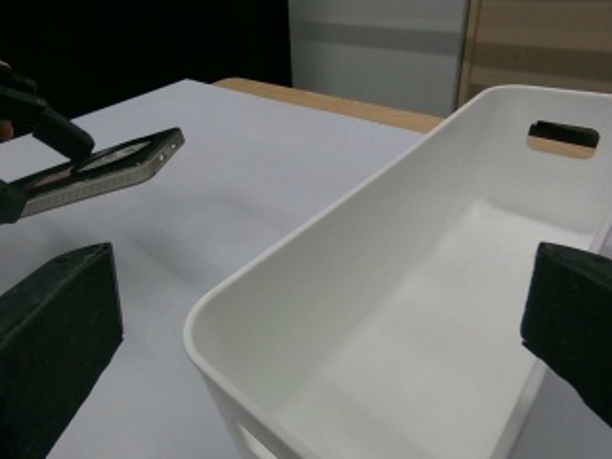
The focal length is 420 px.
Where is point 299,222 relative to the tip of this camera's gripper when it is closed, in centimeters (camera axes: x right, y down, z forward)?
(-0.8, -1.2, 22.7)

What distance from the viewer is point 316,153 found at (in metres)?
0.44

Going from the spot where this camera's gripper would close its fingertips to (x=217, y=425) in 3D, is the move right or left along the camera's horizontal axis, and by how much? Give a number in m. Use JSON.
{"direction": "left", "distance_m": 0.046}

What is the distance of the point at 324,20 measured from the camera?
65.95 inches

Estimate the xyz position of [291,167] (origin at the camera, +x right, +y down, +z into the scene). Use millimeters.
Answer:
(-15, -63, 421)

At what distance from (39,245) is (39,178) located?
0.10m

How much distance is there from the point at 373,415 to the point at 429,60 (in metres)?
1.51

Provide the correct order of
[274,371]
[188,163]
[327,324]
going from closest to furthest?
1. [274,371]
2. [327,324]
3. [188,163]

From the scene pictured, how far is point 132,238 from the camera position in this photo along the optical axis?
0.34 meters

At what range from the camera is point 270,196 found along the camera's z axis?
377 millimetres

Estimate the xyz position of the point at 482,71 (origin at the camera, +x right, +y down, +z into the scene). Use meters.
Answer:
(0.588, -0.527, 1.416)

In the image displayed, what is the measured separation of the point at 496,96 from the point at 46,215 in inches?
15.47

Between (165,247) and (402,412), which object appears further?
(165,247)

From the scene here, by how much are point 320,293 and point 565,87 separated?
4.587 ft

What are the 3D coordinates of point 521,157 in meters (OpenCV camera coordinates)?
(0.151, -0.051, 0.301)

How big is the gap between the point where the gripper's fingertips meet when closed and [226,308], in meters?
0.05

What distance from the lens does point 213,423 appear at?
0.20 metres

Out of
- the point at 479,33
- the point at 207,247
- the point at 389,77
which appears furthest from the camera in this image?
the point at 389,77

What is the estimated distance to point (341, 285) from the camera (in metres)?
0.21

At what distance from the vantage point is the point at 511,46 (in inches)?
52.05

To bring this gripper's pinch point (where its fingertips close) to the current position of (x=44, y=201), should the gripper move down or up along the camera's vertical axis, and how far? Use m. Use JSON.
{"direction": "up", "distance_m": 0.022}

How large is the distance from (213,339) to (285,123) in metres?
0.41

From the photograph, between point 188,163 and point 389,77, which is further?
point 389,77

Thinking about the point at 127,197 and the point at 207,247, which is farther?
the point at 127,197

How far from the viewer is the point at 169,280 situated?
292mm

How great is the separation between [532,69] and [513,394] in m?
1.38

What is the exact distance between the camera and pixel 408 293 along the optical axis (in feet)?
0.86
